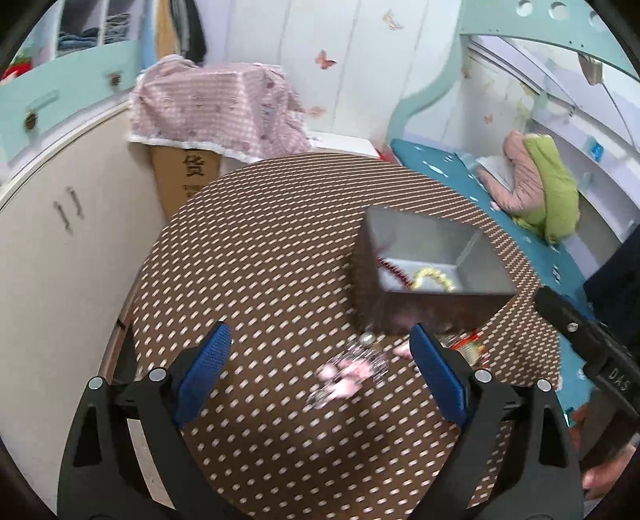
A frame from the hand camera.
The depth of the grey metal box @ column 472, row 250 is 24.3 cm.
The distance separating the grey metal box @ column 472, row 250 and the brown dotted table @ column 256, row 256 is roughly 23.9 cm.
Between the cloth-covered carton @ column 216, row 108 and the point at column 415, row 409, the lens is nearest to the point at column 415, row 409.
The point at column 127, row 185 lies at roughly 71.8 cm from the camera.
